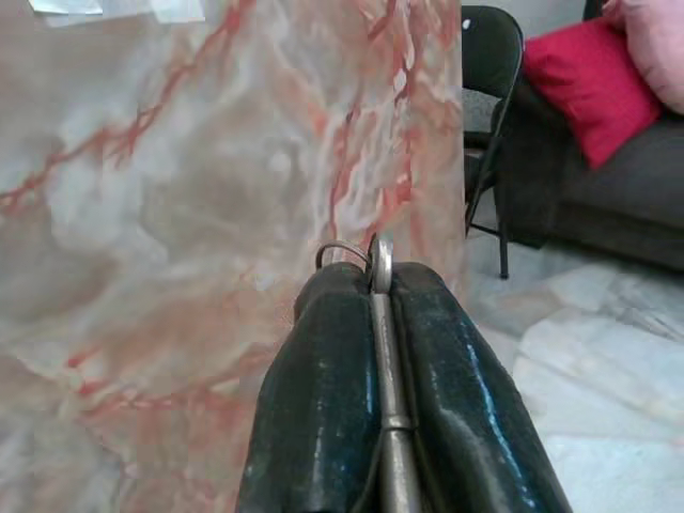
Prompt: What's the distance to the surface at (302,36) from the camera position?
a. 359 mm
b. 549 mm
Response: a

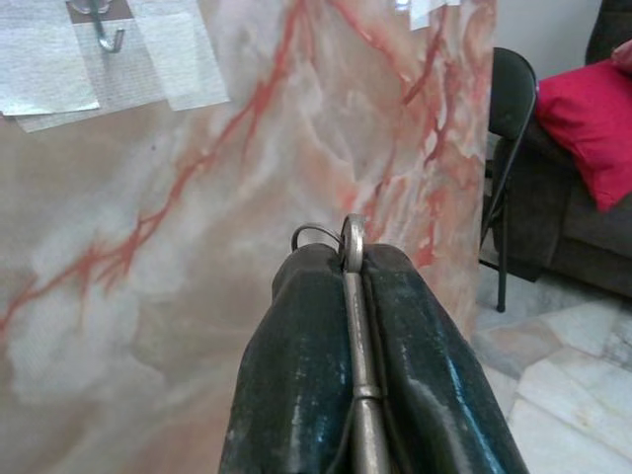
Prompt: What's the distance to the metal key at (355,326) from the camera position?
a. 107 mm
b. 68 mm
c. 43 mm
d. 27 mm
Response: b

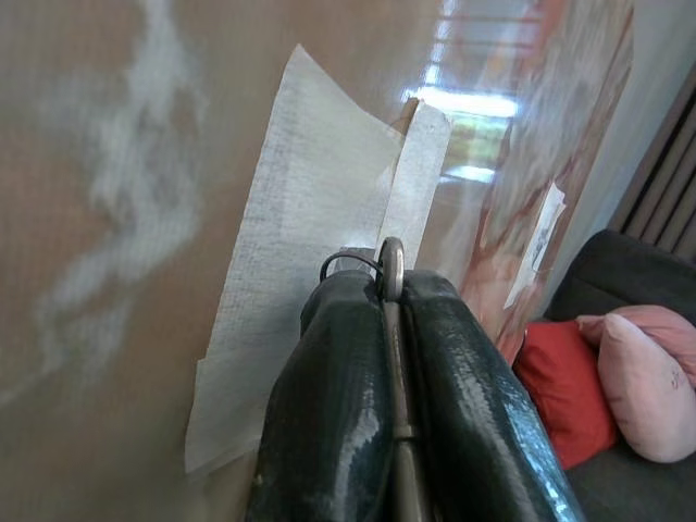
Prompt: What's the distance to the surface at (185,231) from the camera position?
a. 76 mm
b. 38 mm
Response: a

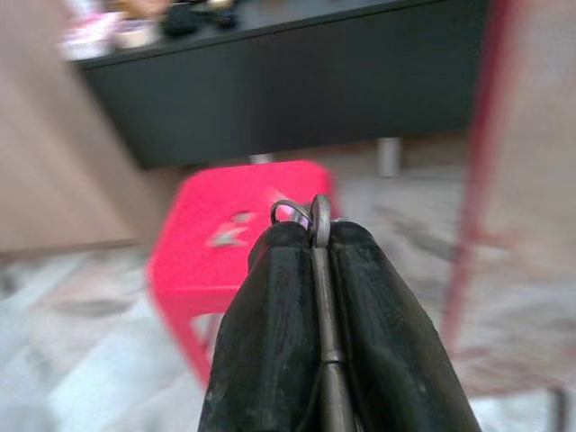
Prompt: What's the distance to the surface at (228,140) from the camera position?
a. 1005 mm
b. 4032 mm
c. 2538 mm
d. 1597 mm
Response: a

